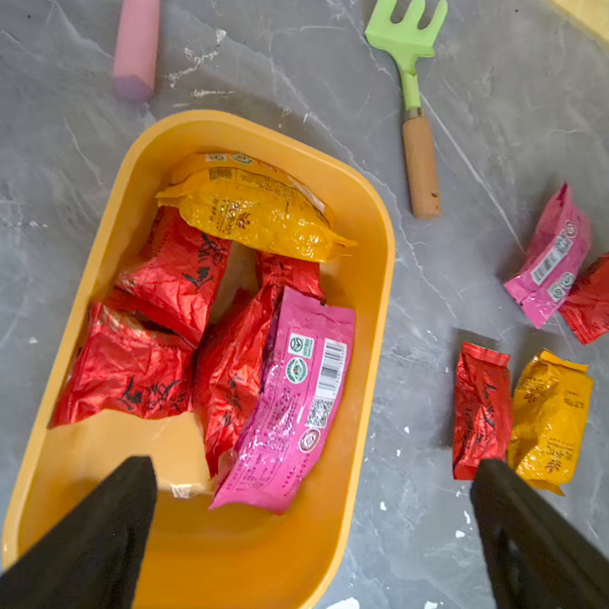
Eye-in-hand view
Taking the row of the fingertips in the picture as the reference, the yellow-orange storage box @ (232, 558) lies below it.
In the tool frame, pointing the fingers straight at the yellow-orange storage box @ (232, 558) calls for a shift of 4.5cm to the left and 16.4cm down.
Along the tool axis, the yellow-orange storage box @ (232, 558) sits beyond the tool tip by 6.8cm.
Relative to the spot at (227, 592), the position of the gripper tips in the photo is higher.
